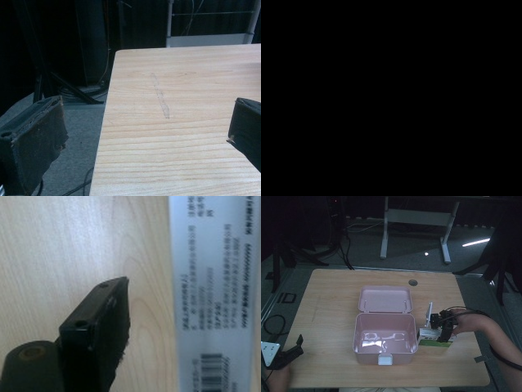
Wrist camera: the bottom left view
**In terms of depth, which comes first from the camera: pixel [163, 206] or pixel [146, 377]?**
pixel [163, 206]

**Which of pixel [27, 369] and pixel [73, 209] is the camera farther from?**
pixel [73, 209]

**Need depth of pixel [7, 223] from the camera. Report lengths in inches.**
7.4

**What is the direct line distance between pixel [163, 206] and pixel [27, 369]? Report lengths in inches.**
5.3

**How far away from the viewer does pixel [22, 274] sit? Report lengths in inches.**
7.9

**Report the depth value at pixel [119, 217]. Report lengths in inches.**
7.0

